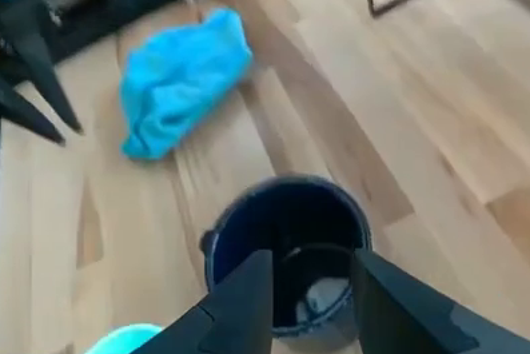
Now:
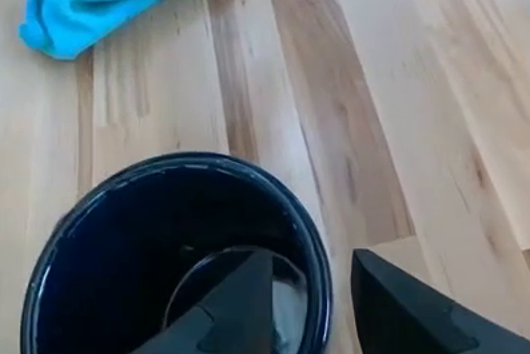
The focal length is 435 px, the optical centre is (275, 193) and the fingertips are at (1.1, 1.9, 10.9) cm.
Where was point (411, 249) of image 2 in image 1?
[415, 221]
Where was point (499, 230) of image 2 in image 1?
[469, 199]
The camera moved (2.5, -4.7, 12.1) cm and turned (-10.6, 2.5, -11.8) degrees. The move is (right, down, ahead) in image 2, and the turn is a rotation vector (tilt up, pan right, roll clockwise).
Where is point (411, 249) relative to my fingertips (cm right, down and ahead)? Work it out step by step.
In image 1: (415, 221)
Lens distortion: small
Corrected for the turn = (415, 221) rotated by (10.6, -2.5, 11.8) degrees = (394, 167)
Disparity in y = 167 - 249 = -82 px
Pixels from centre = 167 - 193 = -26 px
Depth = (focal length × move down - pixels from centre × move ahead) / disparity = (435 × (-4.7) - (-26) × 12.1) / (-82) = (-2044.5 - (-314.6)) / (-82) = -1729.9 / (-82) = 21.1 cm
Right of the camera = (x - centre x) × depth / focal length = (411 - 275) × 21.1 / 435 = 6.6 cm
Down from the camera = (y - centre y) × depth / focal length = (249 - 193) × 21.1 / 435 = 2.7 cm
Offset = (right, down, depth) - fingertips = (6.6, 2.7, 21.1) - (1.1, 1.9, 10.9) = (5.5, 0.8, 10.2) cm
Between the fingers? no
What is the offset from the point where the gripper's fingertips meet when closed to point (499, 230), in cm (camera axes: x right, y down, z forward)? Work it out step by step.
In image 1: (469, 199)
Lens distortion: small
Corrected for the turn = (469, 199) rotated by (10.6, -2.5, 11.8) degrees = (451, 157)
Disparity in y = 157 - 230 = -73 px
Pixels from centre = 157 - 193 = -36 px
Depth = (focal length × move down - pixels from centre × move ahead) / disparity = (435 × (-4.7) - (-36) × 12.1) / (-73) = (-2044.5 - (-435.6)) / (-73) = -1608.9 / (-73) = 22.0 cm
Right of the camera = (x - centre x) × depth / focal length = (499 - 275) × 22.0 / 435 = 11.3 cm
Down from the camera = (y - centre y) × depth / focal length = (230 - 193) × 22.0 / 435 = 1.9 cm
Offset = (right, down, depth) - fingertips = (11.3, 1.9, 22.0) - (1.1, 1.9, 10.9) = (10.2, 0.0, 11.1) cm
Between the fingers? no
